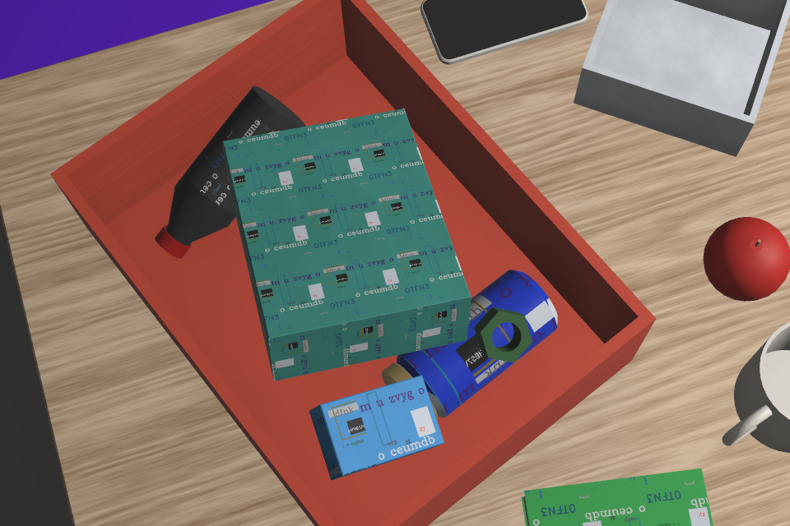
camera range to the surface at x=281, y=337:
898 millimeters
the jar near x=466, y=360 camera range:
1020 millimeters
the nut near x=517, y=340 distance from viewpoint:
1014 millimeters
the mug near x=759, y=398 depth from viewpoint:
999 millimeters
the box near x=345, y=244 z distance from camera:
945 millimeters
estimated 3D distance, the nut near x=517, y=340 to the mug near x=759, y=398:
197 millimeters
